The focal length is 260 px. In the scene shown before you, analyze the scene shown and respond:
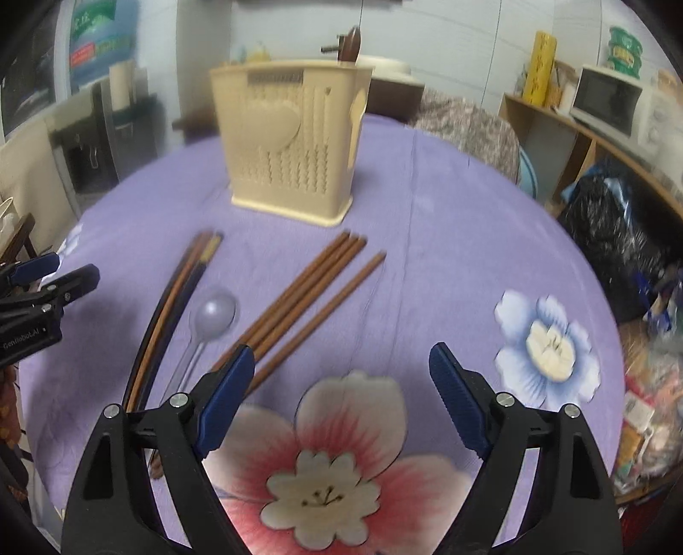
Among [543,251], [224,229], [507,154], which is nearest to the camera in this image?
[224,229]

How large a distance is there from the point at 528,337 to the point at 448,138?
2.114 ft

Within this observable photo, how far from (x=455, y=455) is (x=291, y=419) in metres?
0.102

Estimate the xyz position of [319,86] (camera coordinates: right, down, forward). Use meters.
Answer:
(-0.016, -0.141, 0.157)

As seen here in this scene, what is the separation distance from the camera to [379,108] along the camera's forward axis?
609mm

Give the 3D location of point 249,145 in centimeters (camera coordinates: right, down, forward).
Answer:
(-8.6, -12.2, 21.3)

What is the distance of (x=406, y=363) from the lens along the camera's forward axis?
0.538 ft

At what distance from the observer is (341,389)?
0.150 meters

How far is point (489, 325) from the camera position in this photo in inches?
7.39

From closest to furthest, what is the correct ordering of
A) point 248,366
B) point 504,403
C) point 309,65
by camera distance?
point 504,403 → point 248,366 → point 309,65

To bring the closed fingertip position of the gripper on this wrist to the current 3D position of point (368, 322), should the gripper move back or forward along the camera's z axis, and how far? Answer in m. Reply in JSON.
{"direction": "forward", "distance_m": 0.055}

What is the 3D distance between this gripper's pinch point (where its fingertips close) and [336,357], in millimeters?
39

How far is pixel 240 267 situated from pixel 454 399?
0.613ft

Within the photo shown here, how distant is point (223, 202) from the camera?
0.273 m

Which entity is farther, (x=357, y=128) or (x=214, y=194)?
(x=214, y=194)

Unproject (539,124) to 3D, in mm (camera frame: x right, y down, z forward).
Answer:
(914, -701, 798)

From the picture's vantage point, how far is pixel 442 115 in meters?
0.630

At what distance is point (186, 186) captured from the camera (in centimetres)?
29.8

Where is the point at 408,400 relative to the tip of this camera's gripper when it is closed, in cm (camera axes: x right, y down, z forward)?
(4.0, 4.1, 1.7)

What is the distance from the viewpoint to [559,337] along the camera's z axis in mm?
180

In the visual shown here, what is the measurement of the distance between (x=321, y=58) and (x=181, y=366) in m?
1.217

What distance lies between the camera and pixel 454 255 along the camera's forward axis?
24.1cm

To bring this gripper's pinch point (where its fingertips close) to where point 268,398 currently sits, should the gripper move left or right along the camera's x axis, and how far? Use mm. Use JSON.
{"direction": "left", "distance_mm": 45}

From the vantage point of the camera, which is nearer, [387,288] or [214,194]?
[387,288]

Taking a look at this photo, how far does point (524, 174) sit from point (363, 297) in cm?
97.3

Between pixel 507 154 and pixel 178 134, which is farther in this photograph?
pixel 178 134

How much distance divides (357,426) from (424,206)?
253 mm
